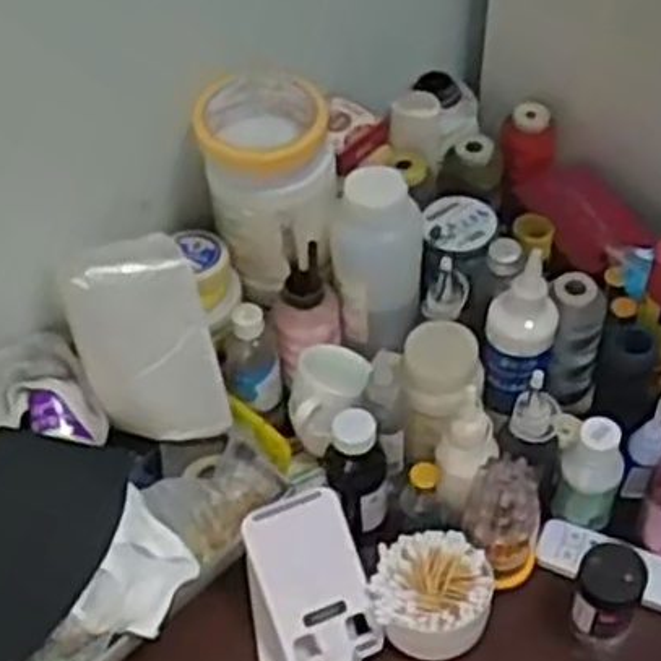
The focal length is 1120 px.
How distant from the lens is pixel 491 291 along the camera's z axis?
866 millimetres

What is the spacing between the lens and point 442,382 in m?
0.846

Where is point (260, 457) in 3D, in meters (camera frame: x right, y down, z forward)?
(-0.054, 0.099, 0.877)

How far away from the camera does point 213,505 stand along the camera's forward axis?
0.817 m

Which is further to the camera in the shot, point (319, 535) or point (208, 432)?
point (208, 432)

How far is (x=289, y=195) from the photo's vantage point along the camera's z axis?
86.2cm

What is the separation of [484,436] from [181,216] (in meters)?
0.308

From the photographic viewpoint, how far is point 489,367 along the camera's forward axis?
86.2 centimetres

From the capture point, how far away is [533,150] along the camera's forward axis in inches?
43.05

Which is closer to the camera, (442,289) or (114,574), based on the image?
(114,574)

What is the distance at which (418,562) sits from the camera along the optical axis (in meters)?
0.783

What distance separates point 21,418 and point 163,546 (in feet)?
0.443

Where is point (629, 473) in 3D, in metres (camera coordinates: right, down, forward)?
(0.232, 0.111, 0.852)

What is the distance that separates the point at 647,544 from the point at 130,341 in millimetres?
410

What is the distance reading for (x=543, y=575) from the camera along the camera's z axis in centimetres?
83.1

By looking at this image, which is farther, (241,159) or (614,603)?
(241,159)

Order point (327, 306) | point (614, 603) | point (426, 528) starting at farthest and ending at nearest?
point (327, 306), point (426, 528), point (614, 603)

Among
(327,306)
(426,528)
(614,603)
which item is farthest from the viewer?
(327,306)

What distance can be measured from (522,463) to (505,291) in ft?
0.479

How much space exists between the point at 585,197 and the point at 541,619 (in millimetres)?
400

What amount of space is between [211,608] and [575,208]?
46.9 cm

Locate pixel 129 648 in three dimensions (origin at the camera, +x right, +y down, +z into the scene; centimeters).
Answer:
(-13.8, 21.9, 77.4)

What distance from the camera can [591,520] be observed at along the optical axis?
83.2 centimetres
